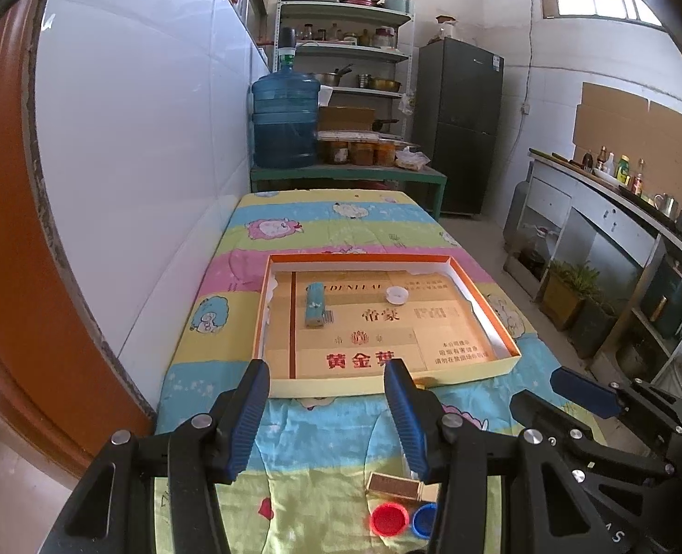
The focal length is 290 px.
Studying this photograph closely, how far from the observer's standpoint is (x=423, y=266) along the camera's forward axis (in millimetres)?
464

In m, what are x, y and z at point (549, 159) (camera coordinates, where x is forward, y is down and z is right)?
(1.052, -0.599, 1.045)

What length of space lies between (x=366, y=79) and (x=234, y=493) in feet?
8.034

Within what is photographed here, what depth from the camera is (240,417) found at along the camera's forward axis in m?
0.077

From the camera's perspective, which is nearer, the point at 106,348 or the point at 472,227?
the point at 106,348

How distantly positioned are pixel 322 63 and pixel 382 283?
224.8cm

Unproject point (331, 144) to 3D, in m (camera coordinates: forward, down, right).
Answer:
(1.076, -0.541, -0.036)

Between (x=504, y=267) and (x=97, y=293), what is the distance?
1854mm

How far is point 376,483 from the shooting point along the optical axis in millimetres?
180

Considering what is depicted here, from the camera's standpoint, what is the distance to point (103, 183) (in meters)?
0.165

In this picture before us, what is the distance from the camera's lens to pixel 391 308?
1.235 feet

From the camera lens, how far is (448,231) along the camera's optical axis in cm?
198.6

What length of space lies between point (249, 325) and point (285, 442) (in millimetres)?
165

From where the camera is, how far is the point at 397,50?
64.47 inches

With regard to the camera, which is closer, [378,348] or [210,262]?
[378,348]

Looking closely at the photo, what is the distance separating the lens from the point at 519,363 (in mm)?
310

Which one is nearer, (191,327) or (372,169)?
(191,327)
